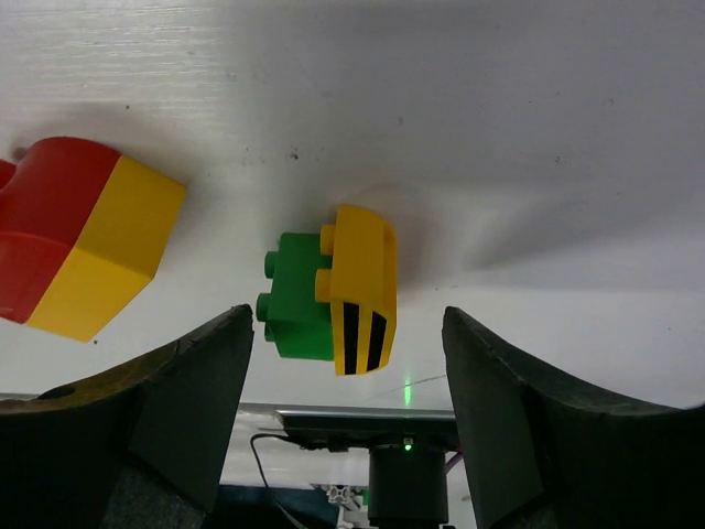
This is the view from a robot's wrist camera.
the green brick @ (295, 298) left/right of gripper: left
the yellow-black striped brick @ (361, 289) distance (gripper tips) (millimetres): 35
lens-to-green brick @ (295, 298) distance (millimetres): 127
